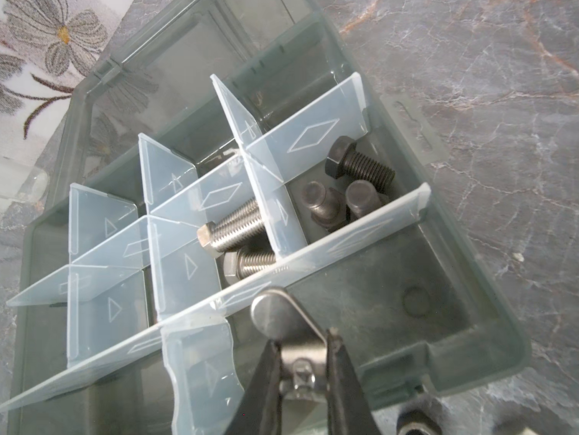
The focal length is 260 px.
Give me the depth of point (x=222, y=135). [centimeters] Format: JSON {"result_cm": 21.8}
depth from camera for point (x=529, y=73)
[centimeters] Format: JSON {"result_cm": 14.4}
Estimate how far from the lens point (x=149, y=209) is. [centimeters] Format: JSON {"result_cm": 16.6}
In this picture, how far from the camera is point (x=439, y=161) (centimeters)? Format: JSON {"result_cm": 15.1}
the depth at point (x=203, y=38) (centimeters)? Format: JSON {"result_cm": 27.9}
Which of point (x=310, y=376) and point (x=560, y=170) is at the greater distance from the camera? Format: JSON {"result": "point (x=560, y=170)"}
